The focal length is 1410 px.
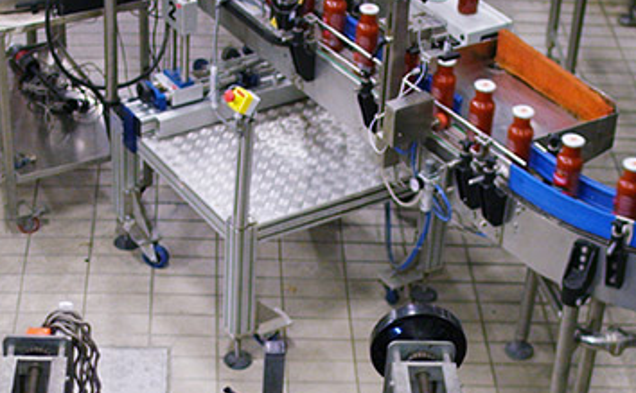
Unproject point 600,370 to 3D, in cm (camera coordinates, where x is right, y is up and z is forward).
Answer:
(112, -69, 564)

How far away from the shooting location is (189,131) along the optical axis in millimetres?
5733

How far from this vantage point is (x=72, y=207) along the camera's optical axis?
6.34m

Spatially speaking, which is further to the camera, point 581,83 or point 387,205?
point 387,205

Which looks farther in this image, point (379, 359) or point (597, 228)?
point (597, 228)

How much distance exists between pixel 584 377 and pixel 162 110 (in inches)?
81.0

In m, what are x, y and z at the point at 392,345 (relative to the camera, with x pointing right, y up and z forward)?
(0.16, -0.33, 3.11)

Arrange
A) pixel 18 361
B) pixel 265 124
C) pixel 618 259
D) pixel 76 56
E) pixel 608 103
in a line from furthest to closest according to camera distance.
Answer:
pixel 76 56, pixel 265 124, pixel 608 103, pixel 618 259, pixel 18 361

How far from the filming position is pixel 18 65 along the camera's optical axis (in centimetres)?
662

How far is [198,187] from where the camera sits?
5.35 meters

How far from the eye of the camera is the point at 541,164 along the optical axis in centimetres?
446

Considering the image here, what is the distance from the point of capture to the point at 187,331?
221 inches

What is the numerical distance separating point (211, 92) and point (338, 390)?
1.33 meters

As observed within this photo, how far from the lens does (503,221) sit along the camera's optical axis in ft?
14.8

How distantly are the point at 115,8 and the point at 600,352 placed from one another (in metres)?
2.41

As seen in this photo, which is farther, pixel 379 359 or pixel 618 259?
pixel 618 259

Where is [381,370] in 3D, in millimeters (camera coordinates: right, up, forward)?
(151, -413, 3331)

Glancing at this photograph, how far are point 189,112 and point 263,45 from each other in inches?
18.5

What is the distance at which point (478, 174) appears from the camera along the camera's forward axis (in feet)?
14.6

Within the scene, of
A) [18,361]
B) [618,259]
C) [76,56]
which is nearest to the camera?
[18,361]

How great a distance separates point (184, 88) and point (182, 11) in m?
0.37

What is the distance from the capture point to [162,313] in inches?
224

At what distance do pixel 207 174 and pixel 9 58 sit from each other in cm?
171
